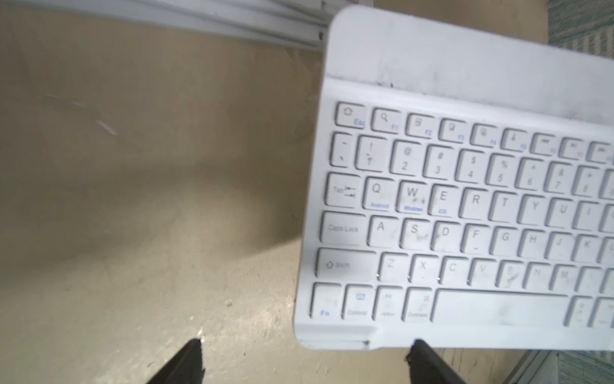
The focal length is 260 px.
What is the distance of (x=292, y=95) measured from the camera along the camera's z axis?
16.0 centimetres

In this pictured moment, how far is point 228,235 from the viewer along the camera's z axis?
15.0 centimetres

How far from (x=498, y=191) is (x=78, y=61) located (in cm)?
20.2

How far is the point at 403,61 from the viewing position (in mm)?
112

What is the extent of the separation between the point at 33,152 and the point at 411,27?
0.544 ft

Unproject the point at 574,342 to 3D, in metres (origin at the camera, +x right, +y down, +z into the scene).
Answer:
(0.154, 0.081, 0.145)

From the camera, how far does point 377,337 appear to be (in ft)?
0.417

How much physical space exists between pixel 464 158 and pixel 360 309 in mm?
85

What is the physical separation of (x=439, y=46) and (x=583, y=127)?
3.48 inches

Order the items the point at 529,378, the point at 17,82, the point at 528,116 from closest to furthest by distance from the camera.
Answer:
the point at 17,82, the point at 528,116, the point at 529,378

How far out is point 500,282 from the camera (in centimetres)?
13.5

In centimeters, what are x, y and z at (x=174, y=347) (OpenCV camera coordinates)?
(-7.2, 7.9, 14.2)

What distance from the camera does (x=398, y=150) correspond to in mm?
117

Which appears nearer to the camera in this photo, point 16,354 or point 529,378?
point 16,354

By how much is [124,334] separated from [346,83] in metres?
0.154

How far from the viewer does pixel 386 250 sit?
123 millimetres

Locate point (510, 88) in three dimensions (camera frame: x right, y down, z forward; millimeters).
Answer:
(98, -47, 120)

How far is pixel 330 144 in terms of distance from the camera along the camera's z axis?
0.369 ft

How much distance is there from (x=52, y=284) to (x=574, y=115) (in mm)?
256

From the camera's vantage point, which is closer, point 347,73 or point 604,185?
point 347,73

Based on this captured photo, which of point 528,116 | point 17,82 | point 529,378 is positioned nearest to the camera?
point 17,82

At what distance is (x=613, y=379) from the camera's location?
0.469 metres

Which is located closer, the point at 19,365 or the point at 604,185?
the point at 19,365
